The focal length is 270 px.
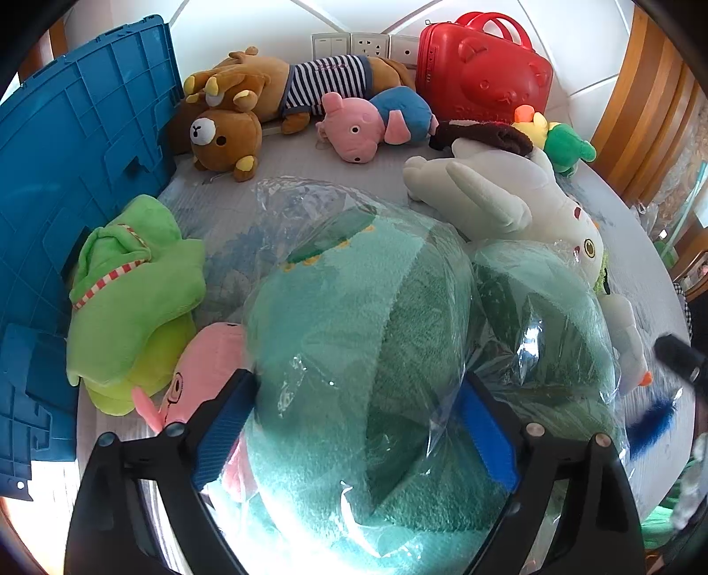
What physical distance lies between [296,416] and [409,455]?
4.6 centimetres

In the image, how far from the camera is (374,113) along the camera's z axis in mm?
331

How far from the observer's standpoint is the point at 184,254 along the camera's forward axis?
0.20 metres

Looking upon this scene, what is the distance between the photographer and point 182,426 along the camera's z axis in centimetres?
6.8

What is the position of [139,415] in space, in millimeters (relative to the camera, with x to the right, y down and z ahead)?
(-215, 117, 191)

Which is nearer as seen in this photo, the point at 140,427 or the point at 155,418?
the point at 155,418

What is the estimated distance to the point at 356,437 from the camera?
3.41 inches

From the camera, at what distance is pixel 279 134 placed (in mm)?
414

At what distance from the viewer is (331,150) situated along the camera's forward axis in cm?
38.4

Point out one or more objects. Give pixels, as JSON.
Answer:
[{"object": "bagged teal plush", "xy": [354, 332]}]

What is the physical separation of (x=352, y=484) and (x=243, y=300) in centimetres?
21.8

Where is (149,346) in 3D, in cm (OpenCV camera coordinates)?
(-13.8, 3.2, 14.4)

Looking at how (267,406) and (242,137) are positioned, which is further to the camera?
(242,137)

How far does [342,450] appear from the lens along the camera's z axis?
0.09 meters

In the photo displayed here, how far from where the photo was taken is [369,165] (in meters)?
0.36

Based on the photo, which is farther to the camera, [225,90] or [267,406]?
[225,90]

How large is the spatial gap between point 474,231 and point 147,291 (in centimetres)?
29.1

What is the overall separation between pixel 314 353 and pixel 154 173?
0.38 metres
